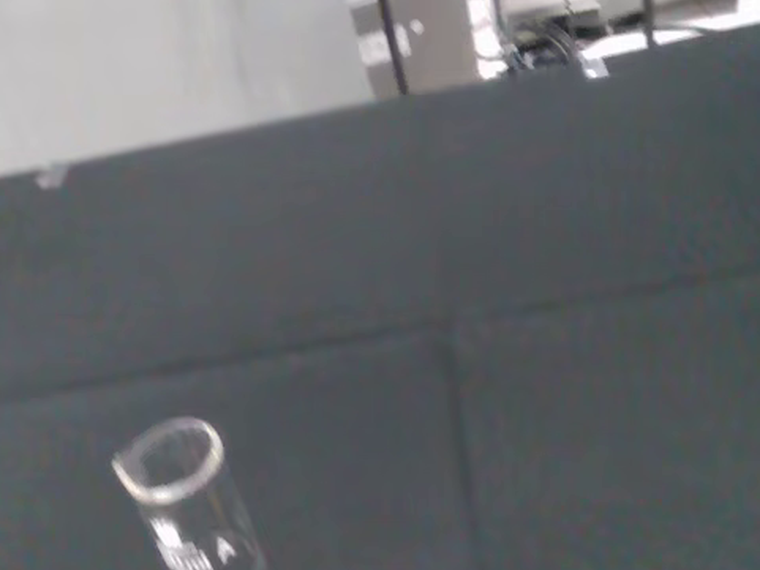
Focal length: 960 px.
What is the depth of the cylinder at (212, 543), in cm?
25.7
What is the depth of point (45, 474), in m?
0.57
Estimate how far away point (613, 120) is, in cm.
76.9
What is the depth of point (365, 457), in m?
0.53
